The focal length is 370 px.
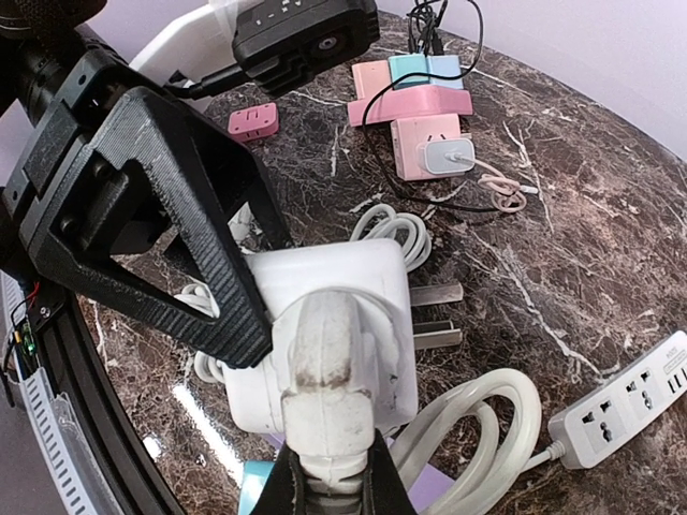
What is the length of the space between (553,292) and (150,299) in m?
0.321

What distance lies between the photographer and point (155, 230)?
146 millimetres

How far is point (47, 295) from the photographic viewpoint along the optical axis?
1.187 feet

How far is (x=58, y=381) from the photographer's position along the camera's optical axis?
12.29 inches

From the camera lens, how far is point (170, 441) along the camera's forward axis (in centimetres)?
27.3

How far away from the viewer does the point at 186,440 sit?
0.895 feet

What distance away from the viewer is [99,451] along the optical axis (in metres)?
0.270

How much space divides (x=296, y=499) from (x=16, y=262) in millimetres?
461

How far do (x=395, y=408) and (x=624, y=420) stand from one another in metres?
0.241

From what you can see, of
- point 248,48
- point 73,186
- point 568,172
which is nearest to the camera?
point 73,186

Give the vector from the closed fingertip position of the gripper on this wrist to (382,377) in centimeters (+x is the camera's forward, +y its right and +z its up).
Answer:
(0.1, 1.3, 2.0)

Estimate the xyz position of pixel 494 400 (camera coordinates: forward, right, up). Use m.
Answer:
(0.257, 0.127, -0.112)

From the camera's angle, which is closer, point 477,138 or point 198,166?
point 198,166

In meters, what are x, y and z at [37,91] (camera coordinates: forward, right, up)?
(0.115, -0.132, 0.074)

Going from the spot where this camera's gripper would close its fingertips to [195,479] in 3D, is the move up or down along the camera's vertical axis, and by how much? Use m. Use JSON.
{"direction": "down", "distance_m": 0.132}

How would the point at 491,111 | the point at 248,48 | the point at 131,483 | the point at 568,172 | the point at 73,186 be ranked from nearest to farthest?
the point at 73,186 → the point at 248,48 → the point at 131,483 → the point at 568,172 → the point at 491,111

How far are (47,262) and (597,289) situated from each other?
1.286 feet

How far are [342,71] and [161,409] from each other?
50.1cm

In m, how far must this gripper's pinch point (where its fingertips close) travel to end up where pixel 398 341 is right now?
0.034

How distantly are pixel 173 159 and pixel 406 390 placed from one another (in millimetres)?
89

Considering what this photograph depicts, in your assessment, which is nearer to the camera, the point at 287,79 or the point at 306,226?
the point at 287,79

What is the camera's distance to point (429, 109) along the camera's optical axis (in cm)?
31.6

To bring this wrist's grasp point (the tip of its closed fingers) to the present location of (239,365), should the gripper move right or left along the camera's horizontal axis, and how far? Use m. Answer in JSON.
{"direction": "left", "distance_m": 0.026}

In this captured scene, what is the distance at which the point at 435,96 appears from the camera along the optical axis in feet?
1.025

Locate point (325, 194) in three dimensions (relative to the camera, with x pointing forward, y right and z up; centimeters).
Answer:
(38.4, -0.9, 6.7)

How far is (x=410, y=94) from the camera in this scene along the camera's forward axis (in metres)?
0.322
